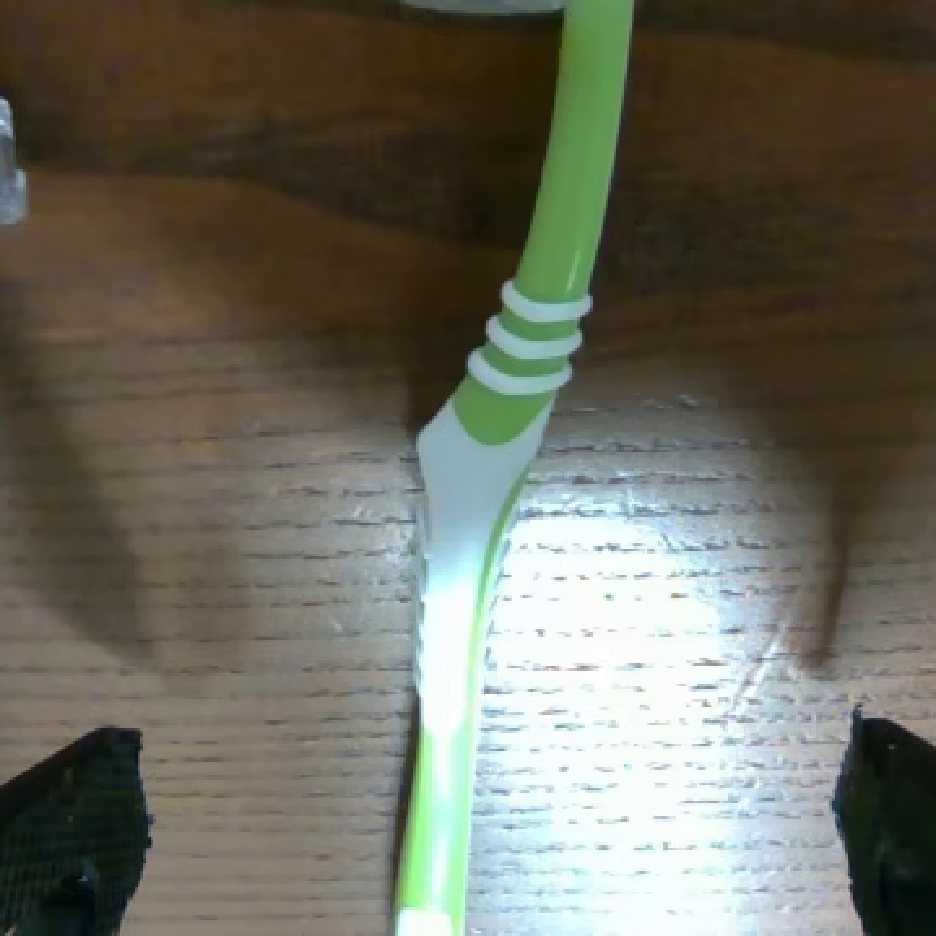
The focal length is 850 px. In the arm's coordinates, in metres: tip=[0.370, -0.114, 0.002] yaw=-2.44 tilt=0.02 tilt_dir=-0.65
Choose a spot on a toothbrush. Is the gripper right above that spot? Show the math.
Toothbrush: pixel (500, 391)
Going straight down, the gripper lands at: (466, 738)
Offset right in the picture ≈ 0.003 m
Offset up in the picture ≈ 0.045 m
Picture right, in the arm's axes = (cos(yaw), sin(yaw)) = (cos(-2.44), sin(-2.44)) = (-0.764, -0.645)
Picture up, in the arm's axes = (-sin(yaw), cos(yaw)) = (0.645, -0.764)
Move = offset right * picture right + offset up * picture up = 0.003 * (-0.764, -0.645) + 0.045 * (0.645, -0.764) = (0.027, -0.036) m
Target = tip + move = (0.370, -0.114) + (0.027, -0.036) = (0.397, -0.150) m
Length of the move = sqrt(0.027^2 + (-0.036)^2) = 0.045 m
Lined up (within 0.02 m)? 0.045 >= 0.02, so no
